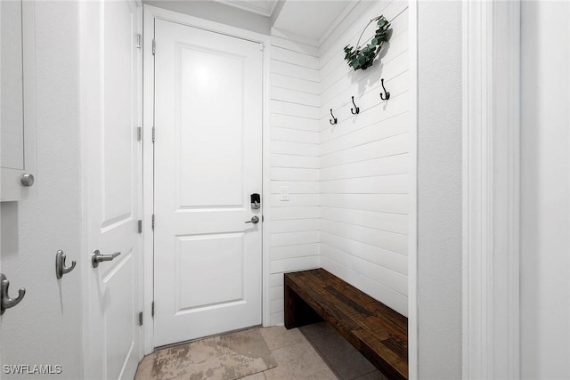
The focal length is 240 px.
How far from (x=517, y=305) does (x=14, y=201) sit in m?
1.32

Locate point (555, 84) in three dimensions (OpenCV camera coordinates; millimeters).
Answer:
(682, -265, 596)

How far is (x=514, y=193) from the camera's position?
65cm

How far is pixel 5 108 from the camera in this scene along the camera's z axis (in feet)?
1.63

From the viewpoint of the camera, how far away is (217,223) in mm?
1885

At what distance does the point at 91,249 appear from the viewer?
2.99ft

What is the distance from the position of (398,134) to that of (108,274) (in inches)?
66.6

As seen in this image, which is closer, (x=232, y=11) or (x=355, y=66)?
(x=355, y=66)

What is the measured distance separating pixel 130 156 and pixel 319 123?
61.5 inches

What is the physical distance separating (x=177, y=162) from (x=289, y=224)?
104 centimetres

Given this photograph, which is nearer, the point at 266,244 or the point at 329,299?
the point at 329,299

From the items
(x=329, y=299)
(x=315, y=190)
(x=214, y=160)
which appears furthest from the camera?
(x=315, y=190)

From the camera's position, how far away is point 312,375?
150 centimetres

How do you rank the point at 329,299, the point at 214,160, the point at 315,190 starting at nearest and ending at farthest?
1. the point at 329,299
2. the point at 214,160
3. the point at 315,190

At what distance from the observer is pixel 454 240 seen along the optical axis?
2.35 feet

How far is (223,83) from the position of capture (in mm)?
1910

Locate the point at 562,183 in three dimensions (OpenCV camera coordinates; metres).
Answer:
(0.69, -0.02, 0.59)

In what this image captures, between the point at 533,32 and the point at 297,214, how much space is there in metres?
1.73

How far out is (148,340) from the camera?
1.69 m

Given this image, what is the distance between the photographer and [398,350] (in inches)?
42.7

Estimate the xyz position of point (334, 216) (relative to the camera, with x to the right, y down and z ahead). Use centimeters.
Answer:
(42, 23, 202)

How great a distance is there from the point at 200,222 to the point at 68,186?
1.09 m

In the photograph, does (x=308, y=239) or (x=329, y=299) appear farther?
(x=308, y=239)
